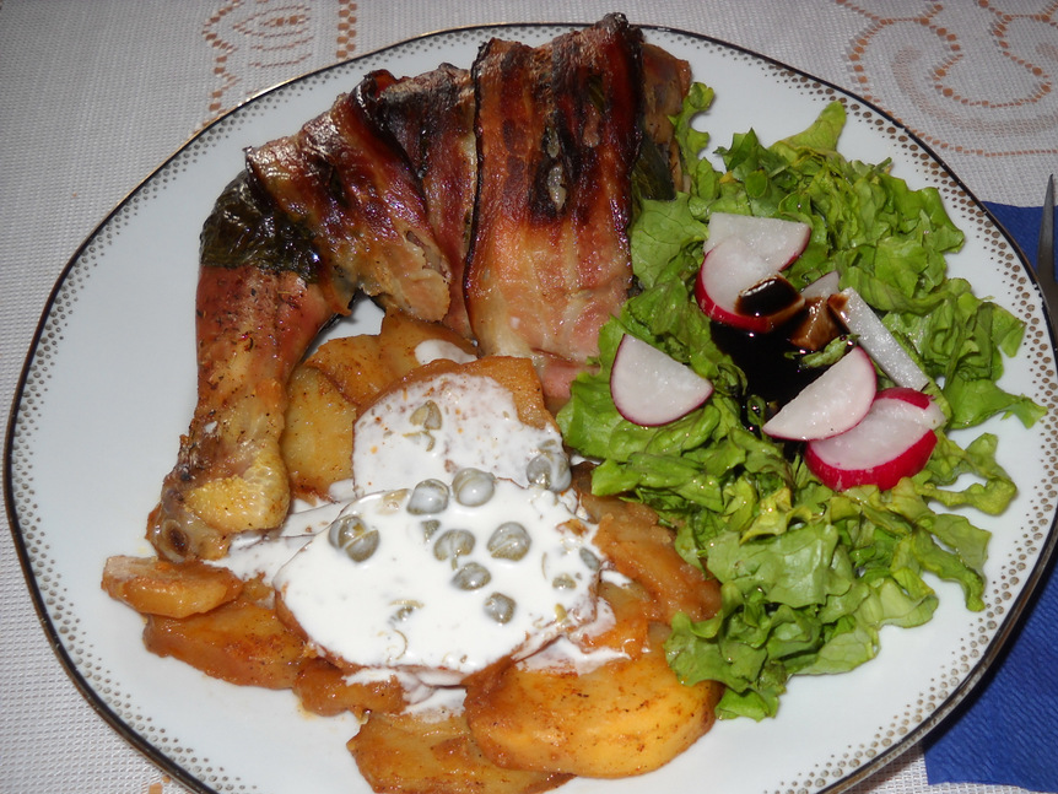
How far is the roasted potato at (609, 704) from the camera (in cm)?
29.3
